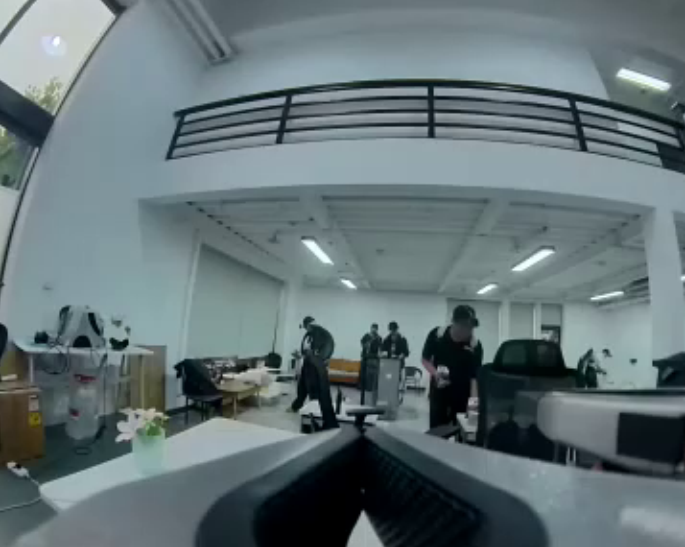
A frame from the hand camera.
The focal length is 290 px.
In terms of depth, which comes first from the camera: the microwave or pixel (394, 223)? I don't see the microwave anywhere in the frame.
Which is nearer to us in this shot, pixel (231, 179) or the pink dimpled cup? No pink dimpled cup in view, so I can't say.
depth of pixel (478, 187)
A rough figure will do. Around 2.1 metres.
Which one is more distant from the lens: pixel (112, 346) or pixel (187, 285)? Farther: pixel (187, 285)
